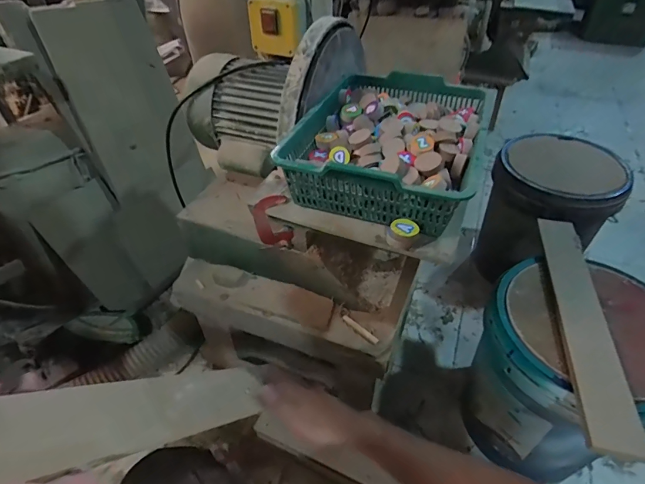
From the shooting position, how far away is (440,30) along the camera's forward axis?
47.73 inches

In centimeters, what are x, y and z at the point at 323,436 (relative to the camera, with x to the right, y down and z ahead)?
(0.2, 22.5, 45.2)

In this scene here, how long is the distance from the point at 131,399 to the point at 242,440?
0.607m

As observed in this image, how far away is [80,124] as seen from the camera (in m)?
0.980

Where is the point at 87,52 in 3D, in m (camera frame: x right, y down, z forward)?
(-0.582, -0.470, 0.966)

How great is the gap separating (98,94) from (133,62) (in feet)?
0.411

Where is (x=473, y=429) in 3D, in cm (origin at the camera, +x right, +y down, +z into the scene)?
(32.8, 40.8, 84.6)

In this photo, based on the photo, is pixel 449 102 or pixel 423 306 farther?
pixel 423 306

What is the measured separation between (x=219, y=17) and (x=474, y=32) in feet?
3.684

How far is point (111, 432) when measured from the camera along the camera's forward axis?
304 millimetres

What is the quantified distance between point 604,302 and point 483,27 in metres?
0.930

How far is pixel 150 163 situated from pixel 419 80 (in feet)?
2.710

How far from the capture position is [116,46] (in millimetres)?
1005

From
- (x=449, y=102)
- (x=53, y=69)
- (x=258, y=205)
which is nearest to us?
(x=258, y=205)

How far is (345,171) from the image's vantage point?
41.6cm

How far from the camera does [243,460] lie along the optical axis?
33.54 inches

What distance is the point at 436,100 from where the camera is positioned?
23.84 inches

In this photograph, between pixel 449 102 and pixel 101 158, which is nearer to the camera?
pixel 449 102

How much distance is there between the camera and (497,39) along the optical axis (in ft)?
5.298

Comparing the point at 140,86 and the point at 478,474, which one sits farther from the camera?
the point at 140,86

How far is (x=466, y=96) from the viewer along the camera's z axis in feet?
1.936

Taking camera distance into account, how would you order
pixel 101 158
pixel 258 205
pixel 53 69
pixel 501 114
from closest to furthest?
pixel 258 205 → pixel 53 69 → pixel 101 158 → pixel 501 114

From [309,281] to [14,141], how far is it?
0.798 meters
